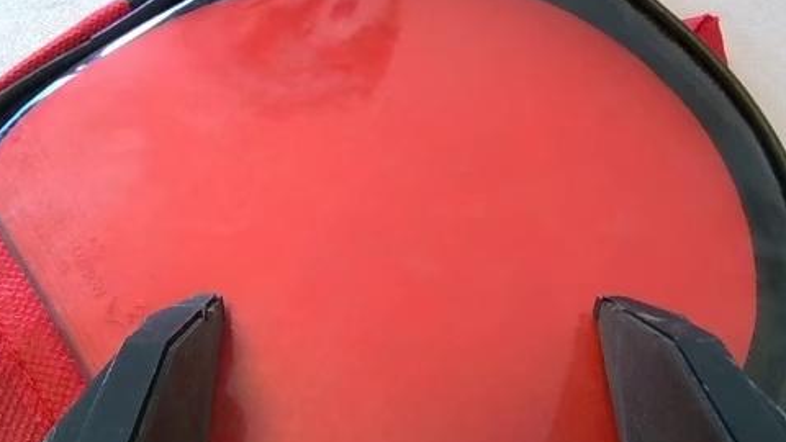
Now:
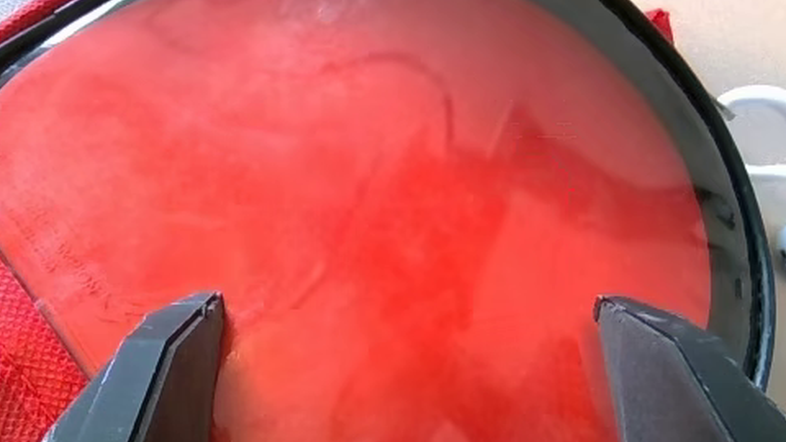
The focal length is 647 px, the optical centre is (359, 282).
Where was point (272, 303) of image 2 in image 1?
[276, 310]
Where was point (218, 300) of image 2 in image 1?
[218, 302]
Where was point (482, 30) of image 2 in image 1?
[512, 41]
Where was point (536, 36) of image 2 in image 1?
[570, 46]
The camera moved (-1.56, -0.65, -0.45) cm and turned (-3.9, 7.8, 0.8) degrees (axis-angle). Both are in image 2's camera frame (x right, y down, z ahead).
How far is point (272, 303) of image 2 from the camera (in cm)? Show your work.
In image 1: (276, 310)
Lens distortion: small
With the camera's turn undone = (276, 310) rotated by (3.9, -7.8, -0.8) degrees = (184, 268)
Shift in x = 184 - 272 = -88 px
Pixels from centre = 184 - 359 = -175 px
Depth = (focal length * move right - pixels from centre * move ahead) / shift = (647 * (-1.56) - (-175) * (-0.45)) / (-88) = (-1009.32 - 78.75) / (-88) = -1088.07 / (-88) = 12.4 cm
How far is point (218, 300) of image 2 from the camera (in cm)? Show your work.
In image 1: (218, 302)
Lens distortion: small
With the camera's turn undone = (218, 302) rotated by (3.9, -7.8, -0.8) degrees = (122, 260)
Shift in x = 122 - 218 = -96 px
Pixels from centre = 122 - 359 = -237 px
Depth = (focal length * move right - pixels from centre * move ahead) / shift = (647 * (-1.56) - (-237) * (-0.45)) / (-96) = (-1009.32 - 106.65) / (-96) = -1115.97 / (-96) = 11.6 cm
